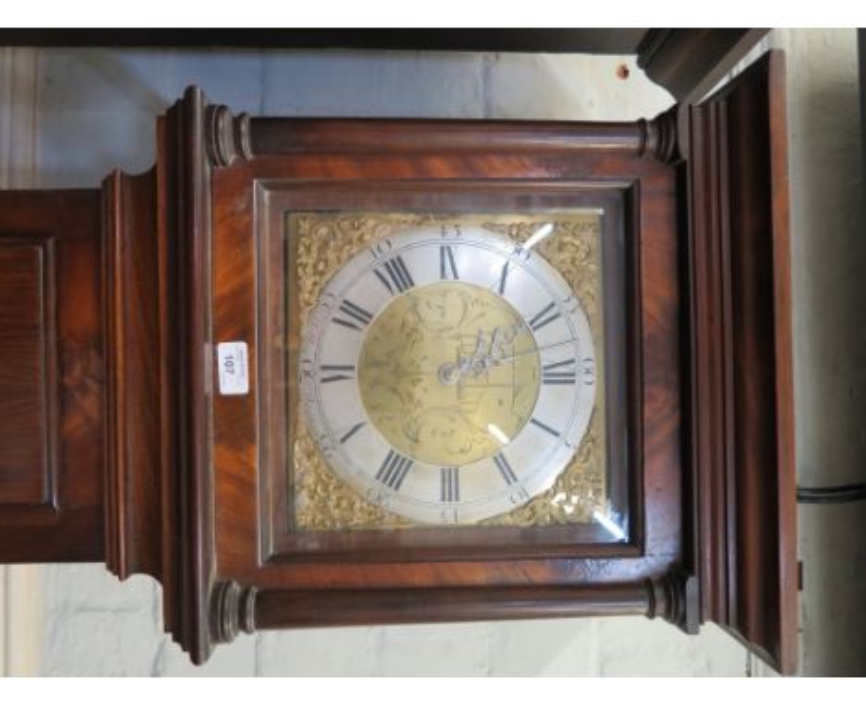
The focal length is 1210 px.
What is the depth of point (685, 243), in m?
1.077
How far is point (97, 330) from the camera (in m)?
1.081
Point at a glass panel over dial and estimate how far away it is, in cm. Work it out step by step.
Pixel: (446, 369)
Endpoints: (358, 213), (535, 524)
Size in the image = √((535 − 358)² + (524 − 213)²) = 358 px
Real size ≈ 32.6 cm
Depth = focal length × real size ÷ size in the image = 1210 × 32.6 ÷ 358 = 110.2 cm
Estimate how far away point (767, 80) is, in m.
1.033
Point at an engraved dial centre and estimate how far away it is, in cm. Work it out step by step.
Pixel: (448, 372)
Endpoints: (437, 284), (461, 465)
Size in the image = √((461 − 437)² + (465 − 284)²) = 183 px
Real size ≈ 16.7 cm
Depth = focal length × real size ÷ size in the image = 1210 × 16.7 ÷ 183 = 110.4 cm
